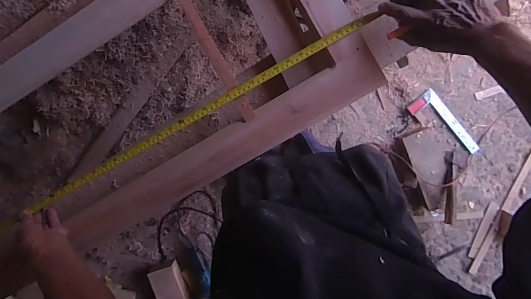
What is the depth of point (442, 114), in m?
1.24
